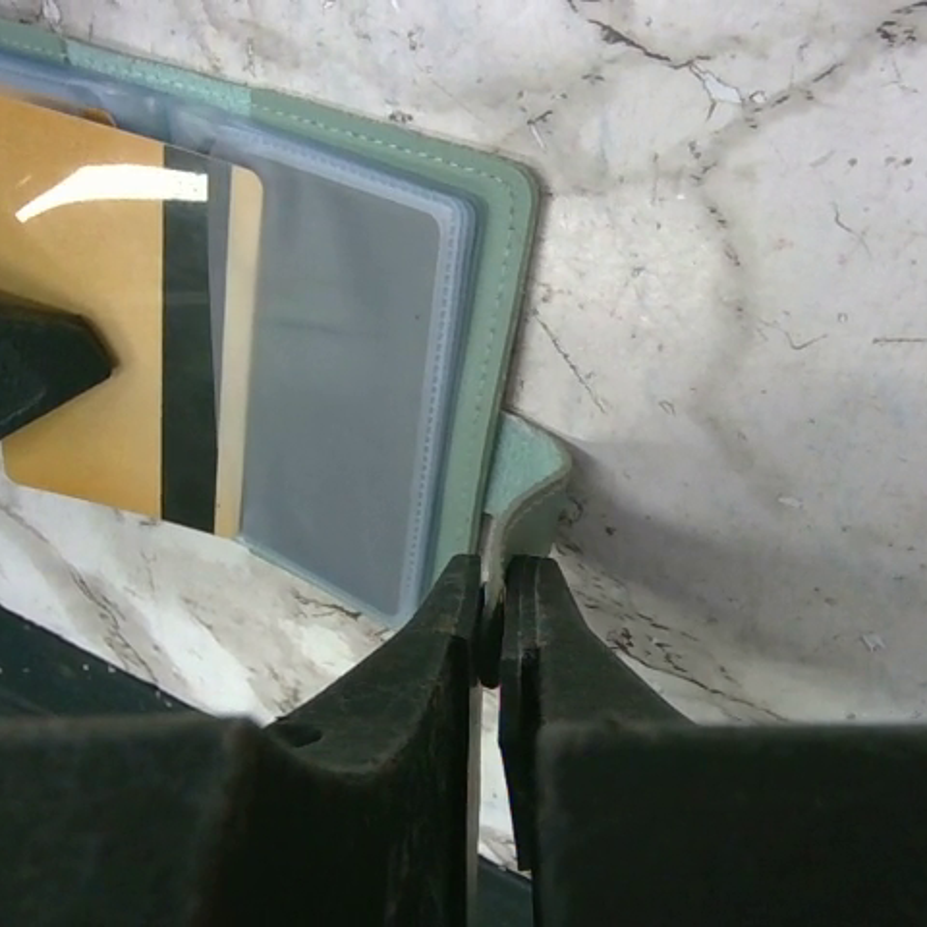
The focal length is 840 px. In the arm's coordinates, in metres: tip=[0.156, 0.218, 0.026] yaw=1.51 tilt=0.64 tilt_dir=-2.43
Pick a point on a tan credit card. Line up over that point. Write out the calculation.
Tan credit card: at (107, 207)
Going straight down, the gripper lands at: (546, 531)
Offset right in the image ≈ -0.082 m
Offset up in the image ≈ 0.059 m
Image right, in the arm's axes = (cos(yaw), sin(yaw)) = (cos(1.51), sin(1.51)) = (0.061, 0.998)
Image up, in the arm's axes = (-sin(yaw), cos(yaw)) = (-0.998, 0.061)
Move = offset right × image right + offset up × image up = -0.082 × (0.061, 0.998) + 0.059 × (-0.998, 0.061) = (-0.064, -0.078) m
Goal = tip + move = (0.156, 0.218) + (-0.064, -0.078) = (0.092, 0.140) m
Length of the move = √((-0.064)² + (-0.078)²) = 0.101 m
Lined up already (within 0.02 m)? 0.101 ≥ 0.02, so no
